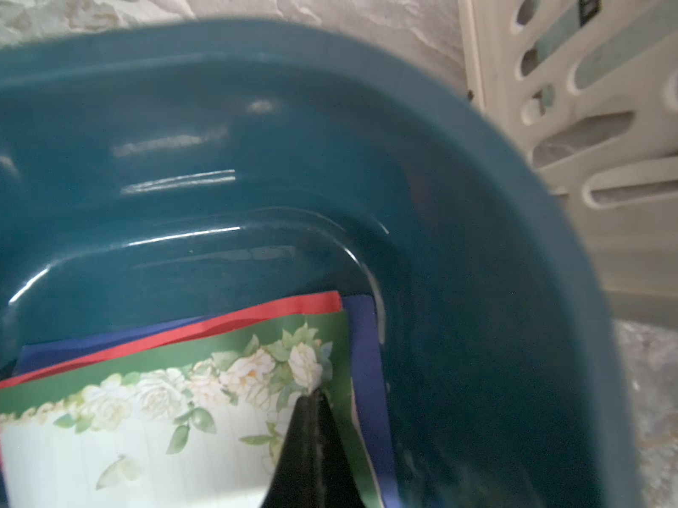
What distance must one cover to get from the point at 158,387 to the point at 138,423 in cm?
1.2

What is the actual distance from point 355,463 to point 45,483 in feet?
0.315

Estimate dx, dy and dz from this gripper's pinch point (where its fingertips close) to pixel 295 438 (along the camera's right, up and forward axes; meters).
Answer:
(-0.003, 0.005, -0.022)

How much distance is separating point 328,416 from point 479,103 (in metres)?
0.107

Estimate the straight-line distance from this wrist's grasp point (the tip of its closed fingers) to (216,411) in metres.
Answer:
0.032

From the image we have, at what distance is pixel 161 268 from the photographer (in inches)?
3.70

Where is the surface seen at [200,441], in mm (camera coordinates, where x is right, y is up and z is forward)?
(-43, -54, 85)

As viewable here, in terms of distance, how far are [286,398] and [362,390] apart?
0.025 metres

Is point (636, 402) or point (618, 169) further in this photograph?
point (636, 402)

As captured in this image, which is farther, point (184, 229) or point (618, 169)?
point (184, 229)

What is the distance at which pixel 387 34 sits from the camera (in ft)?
0.348

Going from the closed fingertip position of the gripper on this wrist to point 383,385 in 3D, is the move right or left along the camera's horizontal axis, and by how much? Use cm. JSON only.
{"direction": "right", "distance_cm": 2.3}

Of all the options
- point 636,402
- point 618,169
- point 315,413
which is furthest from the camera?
point 636,402

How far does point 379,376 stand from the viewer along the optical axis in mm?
96

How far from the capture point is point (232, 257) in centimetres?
9.7

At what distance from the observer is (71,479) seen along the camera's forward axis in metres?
0.081

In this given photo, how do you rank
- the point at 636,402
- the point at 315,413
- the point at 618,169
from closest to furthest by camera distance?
the point at 618,169
the point at 315,413
the point at 636,402

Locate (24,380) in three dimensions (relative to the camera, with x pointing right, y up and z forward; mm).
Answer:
(-99, -37, 80)

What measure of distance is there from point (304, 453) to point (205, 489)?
0.139 ft

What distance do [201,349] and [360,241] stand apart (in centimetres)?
6.1

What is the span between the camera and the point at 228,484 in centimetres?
8.5

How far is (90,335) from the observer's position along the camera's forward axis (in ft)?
0.302

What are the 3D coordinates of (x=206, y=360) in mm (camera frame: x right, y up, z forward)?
(-42, -31, 86)

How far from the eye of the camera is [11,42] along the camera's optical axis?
9.8 centimetres

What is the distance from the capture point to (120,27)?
10.1 cm
